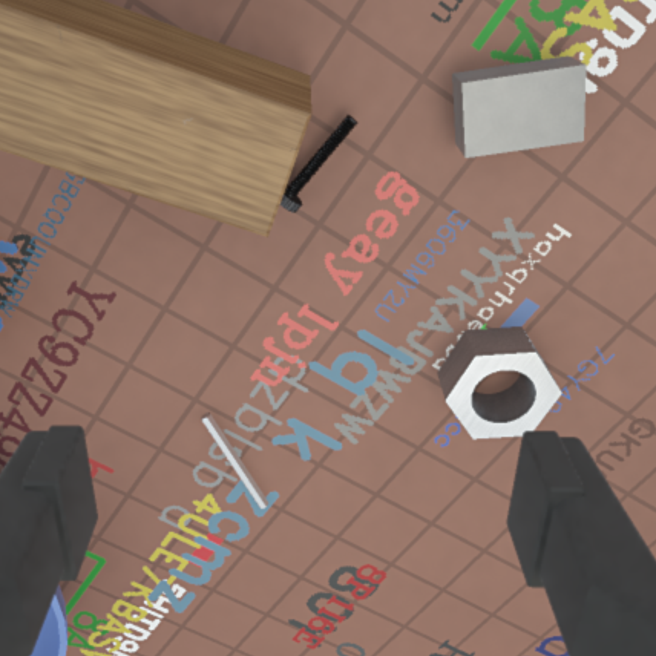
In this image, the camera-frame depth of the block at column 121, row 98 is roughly 0.187 m.
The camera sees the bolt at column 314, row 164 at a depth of 0.250 m.
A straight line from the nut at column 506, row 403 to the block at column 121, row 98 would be 0.192 m long.
